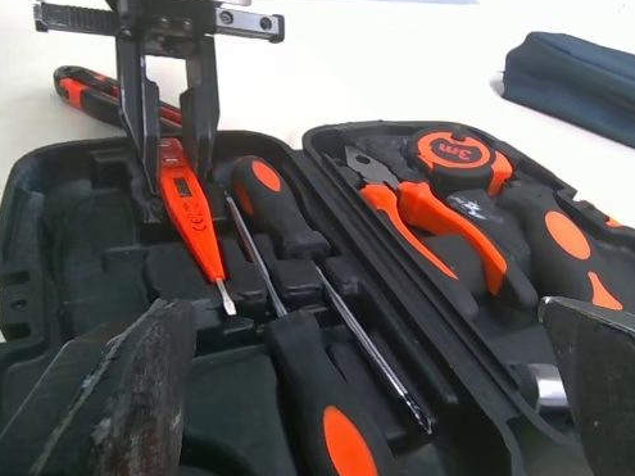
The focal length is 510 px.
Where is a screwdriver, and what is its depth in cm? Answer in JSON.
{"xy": [186, 203], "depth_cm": 23.7}
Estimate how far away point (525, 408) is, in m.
0.17
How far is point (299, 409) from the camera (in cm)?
16.3
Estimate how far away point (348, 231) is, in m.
0.23
